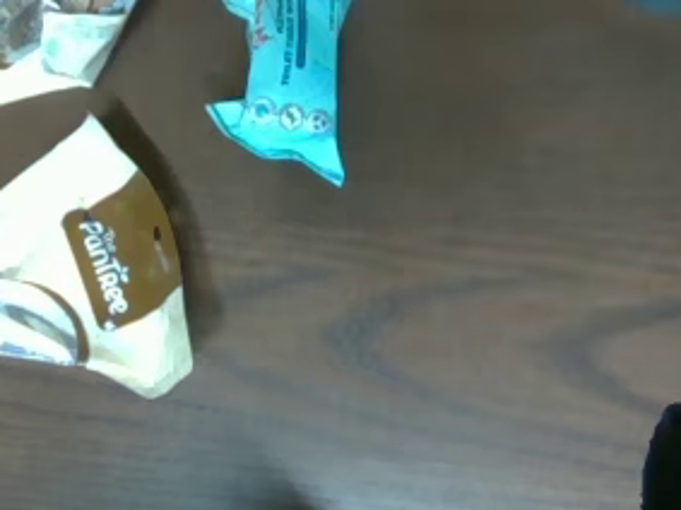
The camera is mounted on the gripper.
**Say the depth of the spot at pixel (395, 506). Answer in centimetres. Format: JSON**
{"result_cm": 41.8}

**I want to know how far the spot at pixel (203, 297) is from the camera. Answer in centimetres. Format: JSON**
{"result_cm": 43.1}

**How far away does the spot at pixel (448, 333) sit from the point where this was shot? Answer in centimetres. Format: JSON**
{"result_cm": 43.1}

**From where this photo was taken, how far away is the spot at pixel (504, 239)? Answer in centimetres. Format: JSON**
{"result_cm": 43.9}

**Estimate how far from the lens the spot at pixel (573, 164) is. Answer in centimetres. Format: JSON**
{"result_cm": 44.5}

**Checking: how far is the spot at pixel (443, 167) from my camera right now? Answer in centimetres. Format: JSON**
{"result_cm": 44.4}

